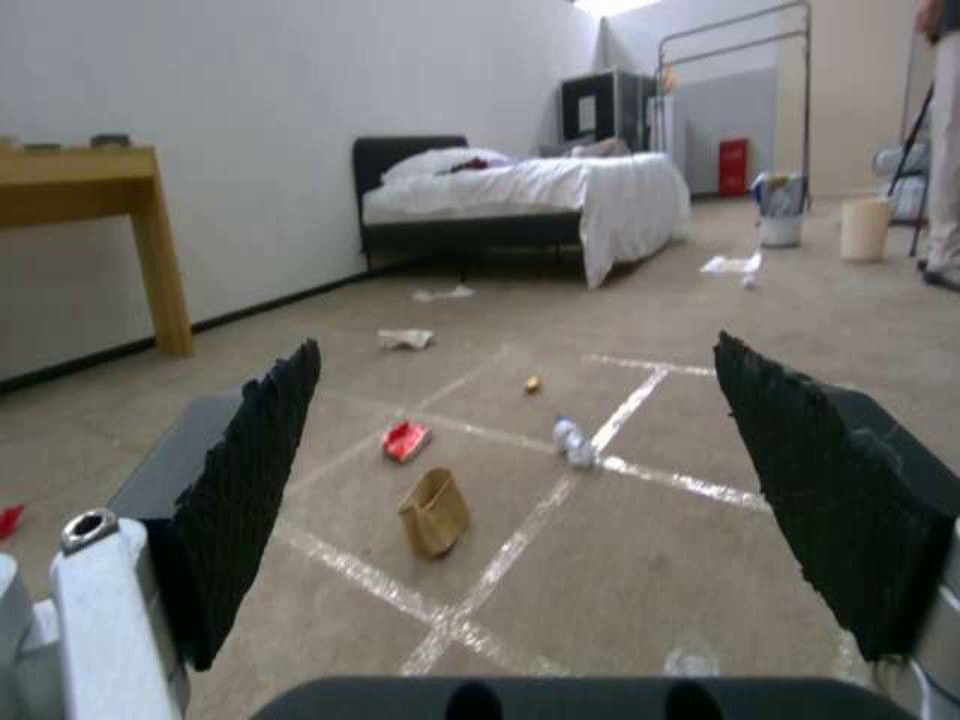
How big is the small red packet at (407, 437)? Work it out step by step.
Physical span ~ 11.6 cm
Opposite edges: (390, 457), (418, 425)
Span in the image = sqrt((418 - 390)**2 + (457 - 425)**2) = 43 px
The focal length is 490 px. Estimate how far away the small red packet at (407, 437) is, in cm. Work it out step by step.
Depth = focal length * physical span / span in the image = 490 * 11.6 / 43 = 132.2 cm
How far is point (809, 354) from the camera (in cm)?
157.5
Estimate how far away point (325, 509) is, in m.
1.12
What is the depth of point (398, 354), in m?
2.08
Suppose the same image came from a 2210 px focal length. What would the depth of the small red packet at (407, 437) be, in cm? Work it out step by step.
Depth = focal length * physical span / span in the image = 2210 * 11.6 / 43 = 596.2 cm
